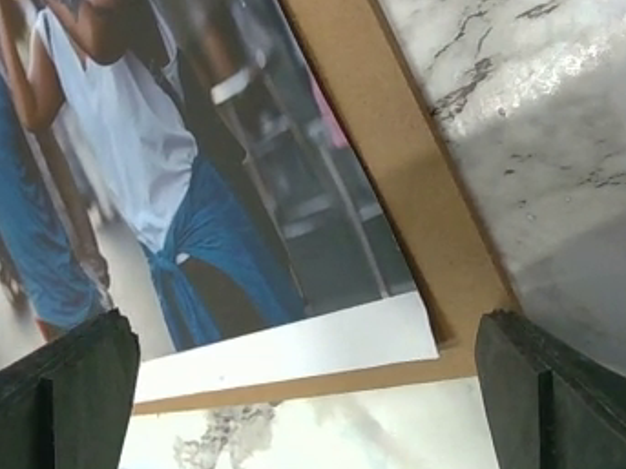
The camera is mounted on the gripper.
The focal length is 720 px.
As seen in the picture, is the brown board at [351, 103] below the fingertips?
no
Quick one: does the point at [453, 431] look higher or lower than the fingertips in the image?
lower
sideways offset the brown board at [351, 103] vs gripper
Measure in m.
0.010 right
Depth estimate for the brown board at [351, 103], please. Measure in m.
0.159
